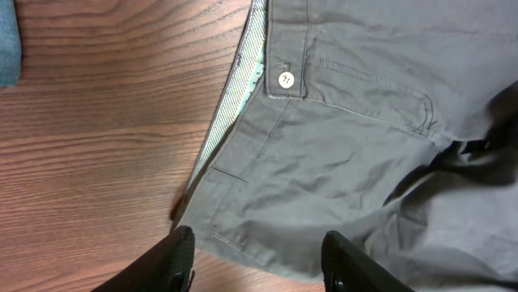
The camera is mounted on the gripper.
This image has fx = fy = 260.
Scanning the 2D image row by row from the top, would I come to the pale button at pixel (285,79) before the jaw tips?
yes
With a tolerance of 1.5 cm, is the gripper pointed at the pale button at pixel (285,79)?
no
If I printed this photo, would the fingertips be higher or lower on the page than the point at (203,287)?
higher
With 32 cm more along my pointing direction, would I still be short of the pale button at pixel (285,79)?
no
